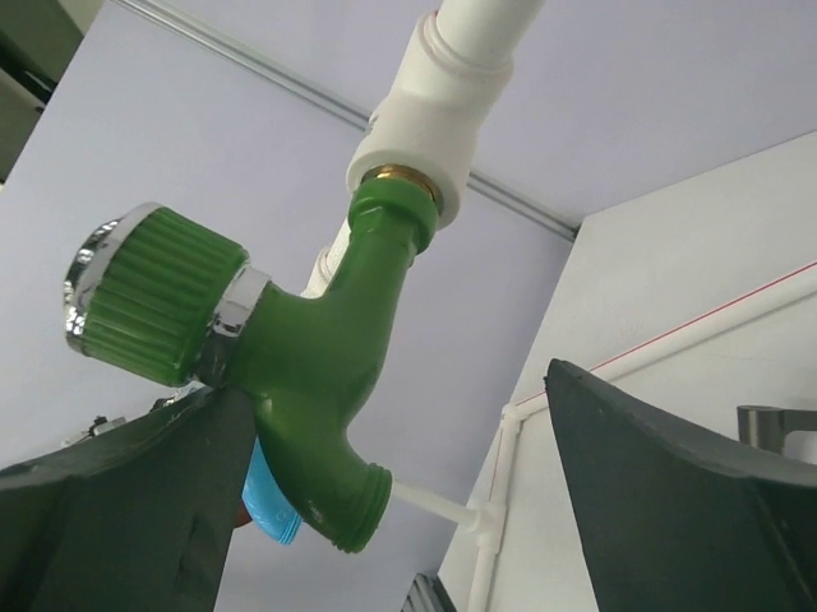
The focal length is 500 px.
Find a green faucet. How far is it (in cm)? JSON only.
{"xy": [169, 305], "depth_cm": 10.8}
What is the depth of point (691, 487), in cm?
7.4
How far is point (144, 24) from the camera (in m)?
0.811
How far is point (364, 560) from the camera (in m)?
0.917
